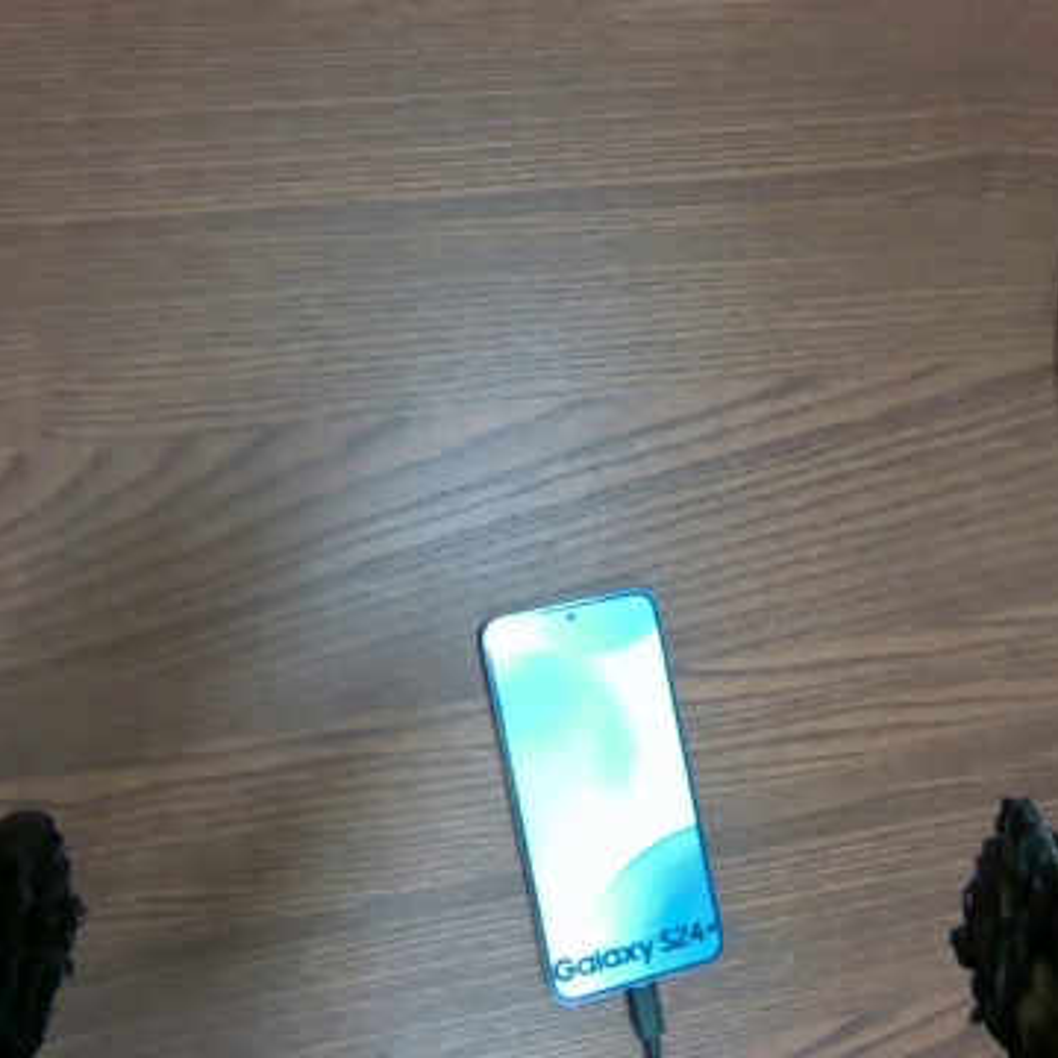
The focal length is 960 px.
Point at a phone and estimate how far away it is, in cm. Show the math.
Pixel: (598, 762)
Edges: (565, 603), (640, 983)
Size in pixels = √((640 − 565)² + (983 − 603)²) = 387 px
Actual size ≈ 15.8 cm
Depth = focal length × actual size / size in pixels = 960 × 15.8 / 387 = 39.2 cm
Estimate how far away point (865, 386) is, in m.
0.440
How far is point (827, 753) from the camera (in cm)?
42.2
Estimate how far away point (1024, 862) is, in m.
0.092
